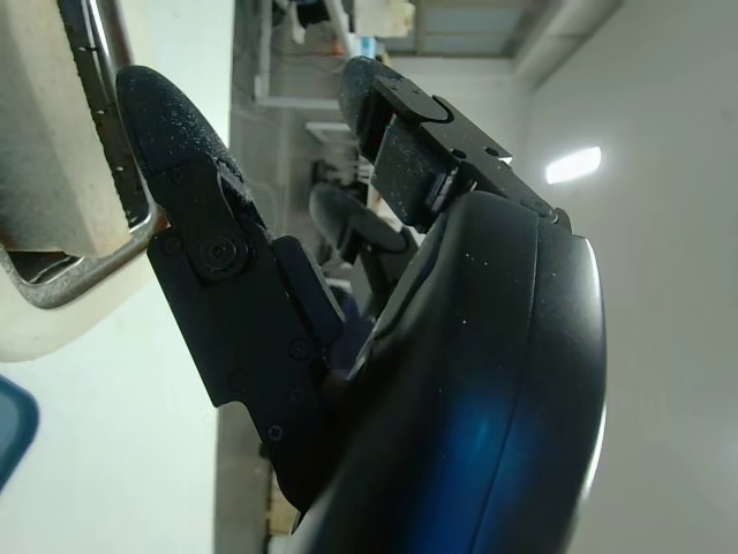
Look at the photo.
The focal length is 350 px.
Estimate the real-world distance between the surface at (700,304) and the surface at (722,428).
About 632 mm.
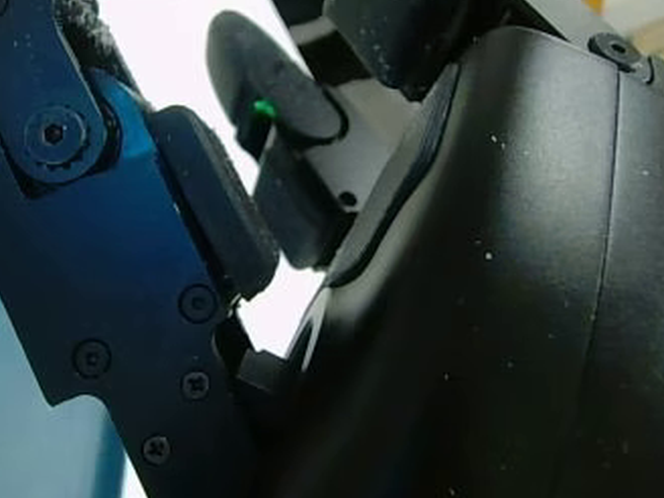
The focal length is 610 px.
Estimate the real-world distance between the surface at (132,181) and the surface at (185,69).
About 376 mm.
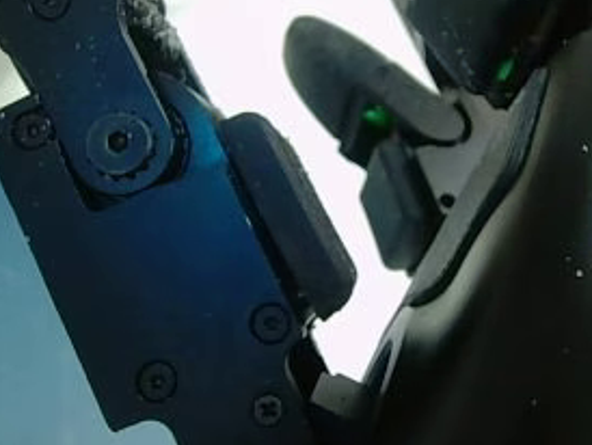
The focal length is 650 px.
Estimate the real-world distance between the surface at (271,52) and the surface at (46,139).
About 349 mm.
